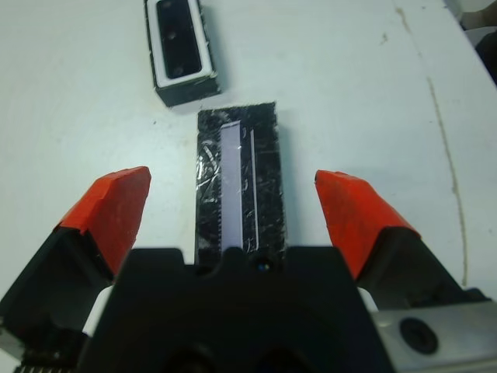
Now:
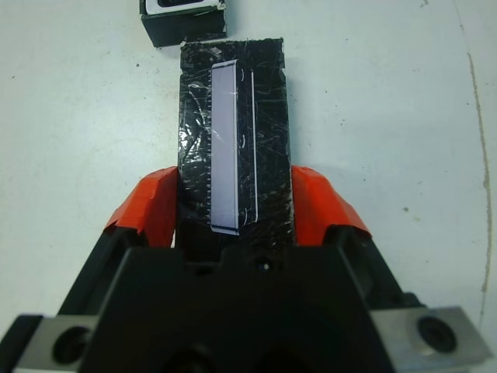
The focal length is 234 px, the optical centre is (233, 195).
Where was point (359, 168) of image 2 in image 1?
hidden
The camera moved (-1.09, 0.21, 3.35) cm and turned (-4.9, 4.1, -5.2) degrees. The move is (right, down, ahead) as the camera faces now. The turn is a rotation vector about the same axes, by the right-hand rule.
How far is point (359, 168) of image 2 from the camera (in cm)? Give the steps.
Match in image 1: hidden, so can't triangulate
Depth by eye ≈ 14.2 cm
